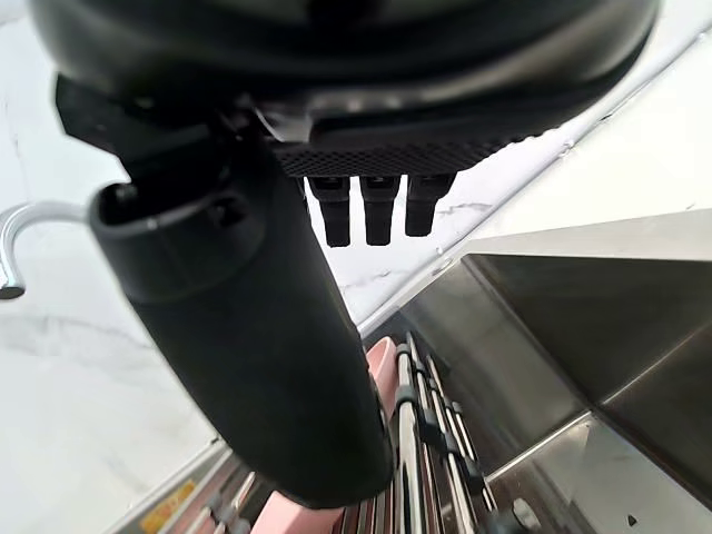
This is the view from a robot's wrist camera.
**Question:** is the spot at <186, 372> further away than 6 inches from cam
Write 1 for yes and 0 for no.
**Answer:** 0

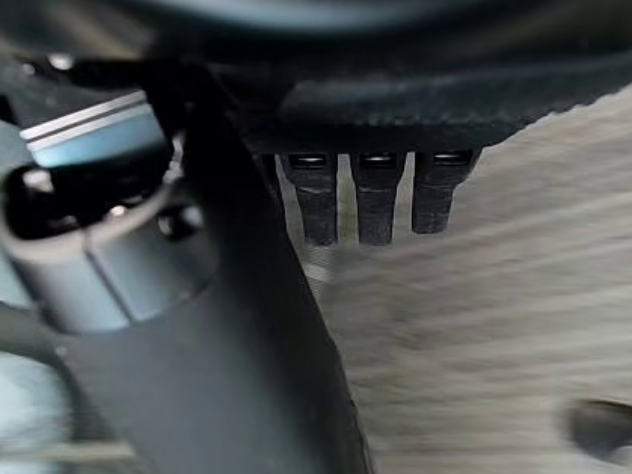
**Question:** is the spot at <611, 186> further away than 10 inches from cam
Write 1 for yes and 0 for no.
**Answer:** 1

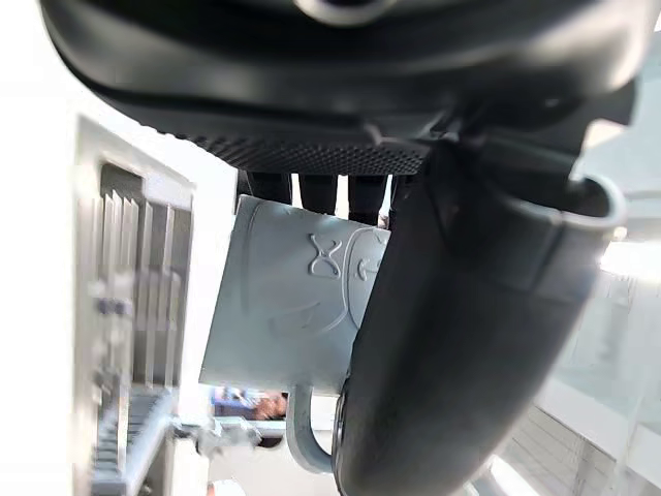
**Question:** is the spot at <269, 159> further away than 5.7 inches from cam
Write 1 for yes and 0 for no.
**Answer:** 0

